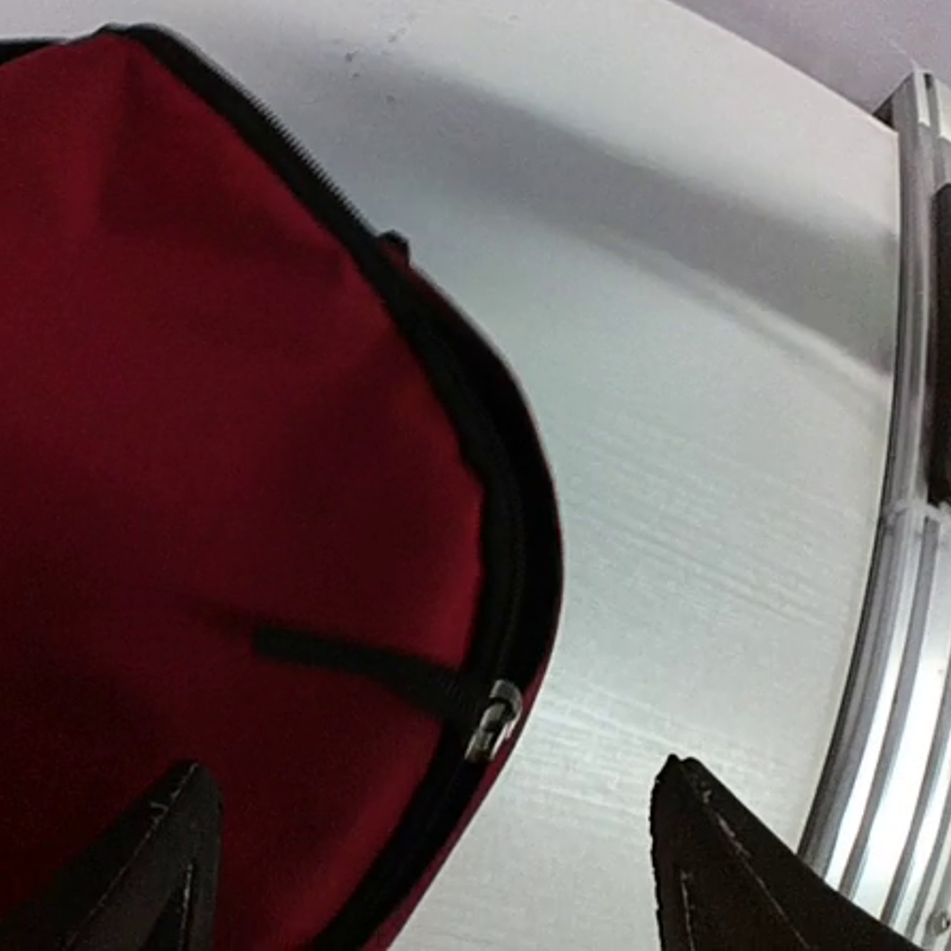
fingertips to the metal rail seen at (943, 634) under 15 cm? No
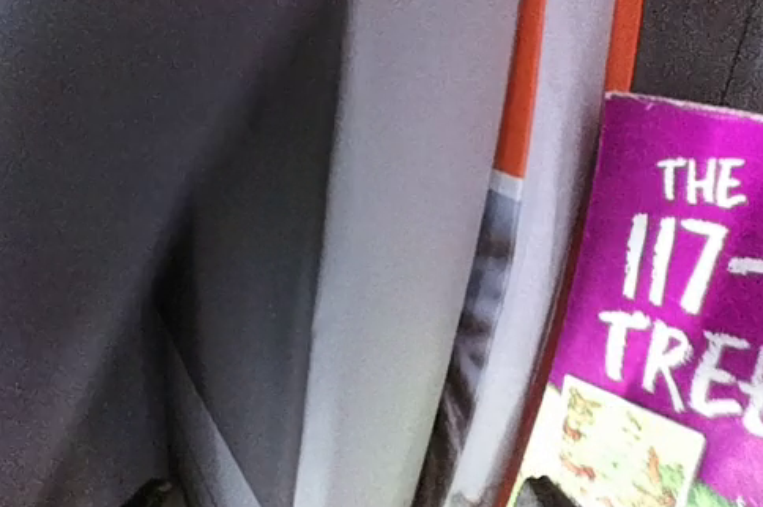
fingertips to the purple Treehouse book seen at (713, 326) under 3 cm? No
